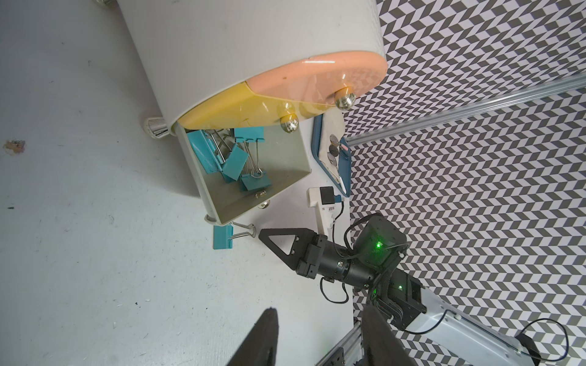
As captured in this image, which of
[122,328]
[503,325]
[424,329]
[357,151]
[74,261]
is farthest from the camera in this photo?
[357,151]

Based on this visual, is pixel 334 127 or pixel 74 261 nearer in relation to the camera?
pixel 74 261

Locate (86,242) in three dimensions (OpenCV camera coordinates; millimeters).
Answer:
(-205, 43, 190)

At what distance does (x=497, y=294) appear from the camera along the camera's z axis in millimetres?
648

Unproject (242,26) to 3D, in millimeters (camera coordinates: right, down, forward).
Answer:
(-41, -100, 131)

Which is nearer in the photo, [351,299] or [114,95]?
[114,95]

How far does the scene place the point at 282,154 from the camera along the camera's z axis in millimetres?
379

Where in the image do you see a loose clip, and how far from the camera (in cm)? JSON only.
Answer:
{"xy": [222, 237], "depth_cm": 30.9}

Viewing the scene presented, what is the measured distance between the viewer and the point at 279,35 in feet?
0.431

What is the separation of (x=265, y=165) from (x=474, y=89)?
75.0cm

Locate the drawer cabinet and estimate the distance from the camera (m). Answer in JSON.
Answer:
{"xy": [253, 47], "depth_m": 0.134}

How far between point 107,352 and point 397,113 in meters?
0.908

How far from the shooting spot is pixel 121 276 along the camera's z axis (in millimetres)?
209

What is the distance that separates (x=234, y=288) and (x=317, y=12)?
0.342 metres

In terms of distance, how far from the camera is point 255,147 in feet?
1.176

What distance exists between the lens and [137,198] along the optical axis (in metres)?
0.228

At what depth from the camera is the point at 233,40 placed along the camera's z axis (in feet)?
0.442

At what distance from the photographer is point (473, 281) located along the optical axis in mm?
683

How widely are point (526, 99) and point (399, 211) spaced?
529 mm
